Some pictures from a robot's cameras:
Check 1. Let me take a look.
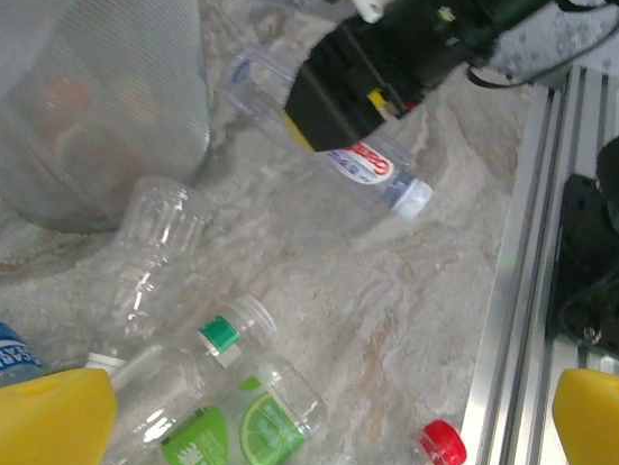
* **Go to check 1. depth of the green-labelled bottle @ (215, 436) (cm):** 27.6
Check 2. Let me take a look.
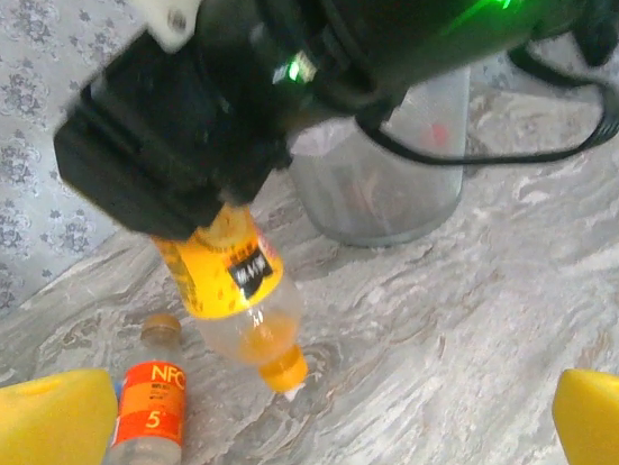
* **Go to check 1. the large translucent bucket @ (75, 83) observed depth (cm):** 28.2
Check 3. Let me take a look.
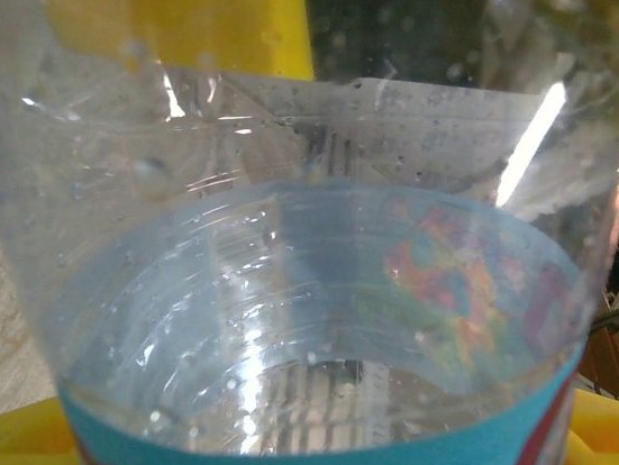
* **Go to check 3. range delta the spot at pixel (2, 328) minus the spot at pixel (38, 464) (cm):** 24.5
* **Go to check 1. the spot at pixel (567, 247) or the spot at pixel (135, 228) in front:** spot at pixel (135, 228)
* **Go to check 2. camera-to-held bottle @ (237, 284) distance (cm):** 23.3
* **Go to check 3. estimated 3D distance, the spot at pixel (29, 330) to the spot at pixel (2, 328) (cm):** 1.6
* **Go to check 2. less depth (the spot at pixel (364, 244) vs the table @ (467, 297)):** table @ (467, 297)
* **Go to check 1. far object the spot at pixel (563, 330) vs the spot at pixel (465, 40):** spot at pixel (563, 330)
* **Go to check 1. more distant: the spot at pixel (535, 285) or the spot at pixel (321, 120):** spot at pixel (535, 285)
